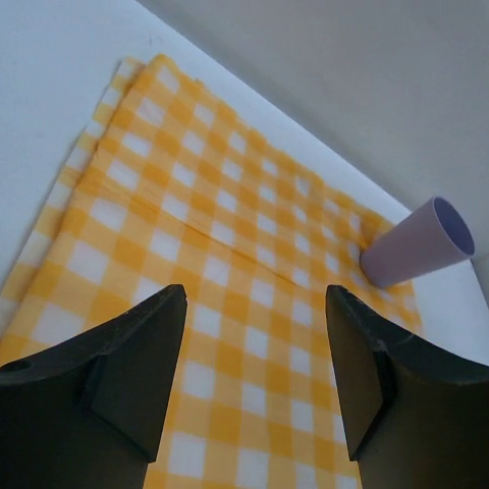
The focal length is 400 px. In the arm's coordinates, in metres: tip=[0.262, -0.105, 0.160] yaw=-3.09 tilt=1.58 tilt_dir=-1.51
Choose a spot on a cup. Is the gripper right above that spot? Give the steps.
Cup: at (431, 239)
Where the gripper would land: (104, 405)
Gap right in the picture ≈ 0.287 m
Gap up in the picture ≈ 0.225 m
Picture right, in the arm's axes = (cos(yaw), sin(yaw)) = (cos(-3.09), sin(-3.09)) = (-0.999, -0.052)
Picture up, in the arm's axes = (-sin(yaw), cos(yaw)) = (0.052, -0.999)
Move = gap right × picture right + gap up × picture up = 0.287 × (-0.999, -0.052) + 0.225 × (0.052, -0.999) = (-0.275, -0.240) m
New position = tip + move = (0.262, -0.105) + (-0.275, -0.240) = (-0.013, -0.345) m
Distance to move = √((-0.275)² + (-0.240)²) = 0.365 m
Lined up (within 0.02 m)? 0.365 ≥ 0.02, so no
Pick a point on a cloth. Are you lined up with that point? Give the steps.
Cloth: at (184, 198)
Where the gripper would land: (104, 405)
Gap right in the picture ≈ 0.020 m
Gap up in the picture ≈ 0.194 m
Picture right, in the arm's axes = (cos(yaw), sin(yaw)) = (cos(-3.09), sin(-3.09)) = (-0.999, -0.052)
Picture up, in the arm's axes = (-sin(yaw), cos(yaw)) = (0.052, -0.999)
Move = gap right × picture right + gap up × picture up = 0.020 × (-0.999, -0.052) + 0.194 × (0.052, -0.999) = (-0.010, -0.195) m
New position = tip + move = (0.262, -0.105) + (-0.010, -0.195) = (0.252, -0.300) m
Distance to move = √((-0.010)² + (-0.195)²) = 0.195 m
Lined up (within 0.02 m)? 0.195 ≥ 0.02, so no
